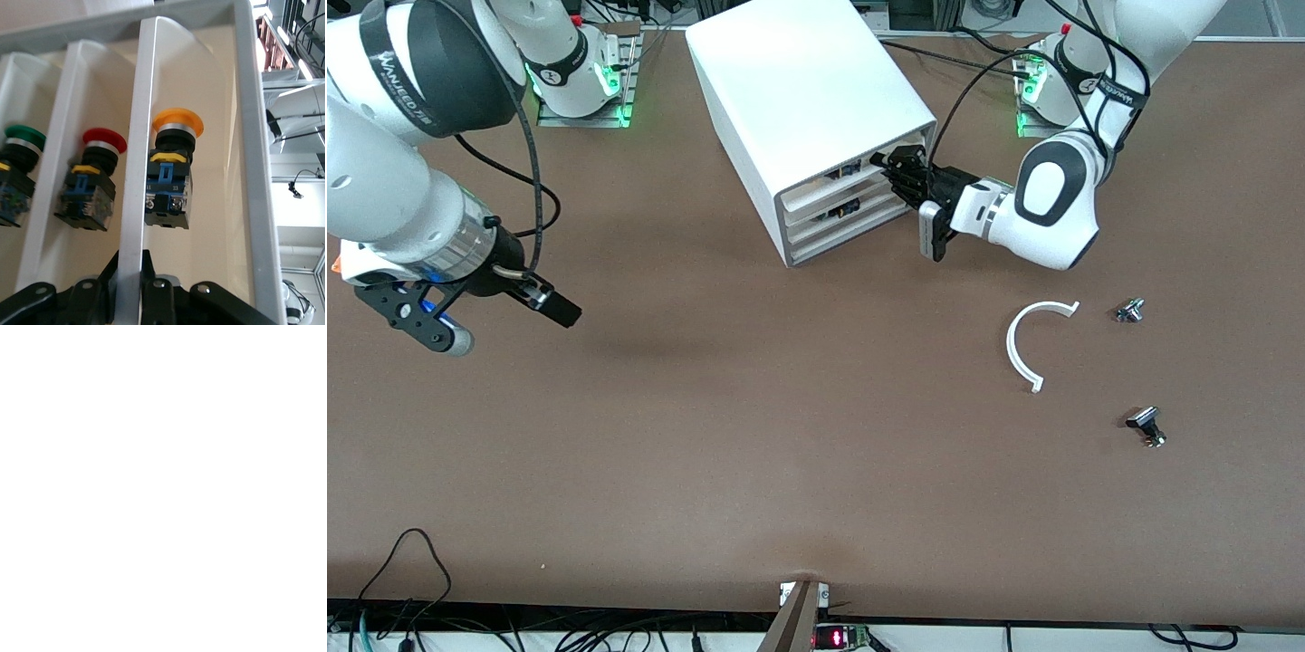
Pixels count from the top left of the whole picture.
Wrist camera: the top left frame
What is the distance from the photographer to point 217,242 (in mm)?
347

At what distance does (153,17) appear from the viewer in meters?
0.20

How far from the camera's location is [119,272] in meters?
0.13

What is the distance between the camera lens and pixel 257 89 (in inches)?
6.23

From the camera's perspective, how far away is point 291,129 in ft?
2.17

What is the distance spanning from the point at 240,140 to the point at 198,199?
0.743 ft

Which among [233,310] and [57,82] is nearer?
[233,310]

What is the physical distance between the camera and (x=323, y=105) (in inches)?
23.35

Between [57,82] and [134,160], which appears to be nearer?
[134,160]

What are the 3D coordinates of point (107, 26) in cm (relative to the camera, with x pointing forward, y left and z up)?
(20.4, 4.3, 10.7)

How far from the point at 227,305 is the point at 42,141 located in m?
0.18

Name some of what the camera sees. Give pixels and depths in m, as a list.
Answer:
- green-capped button (8, 177): 0.184 m
- orange-yellow button (171, 174): 0.168 m
- red-capped button (93, 183): 0.184 m

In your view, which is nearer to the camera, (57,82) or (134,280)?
(134,280)

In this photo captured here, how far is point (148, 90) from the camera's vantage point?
167 millimetres

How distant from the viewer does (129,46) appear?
8.57 inches

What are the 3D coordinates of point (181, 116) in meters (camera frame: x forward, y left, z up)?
(0.191, -0.014, 0.033)

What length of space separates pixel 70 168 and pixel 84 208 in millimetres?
34

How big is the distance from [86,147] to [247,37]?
139mm
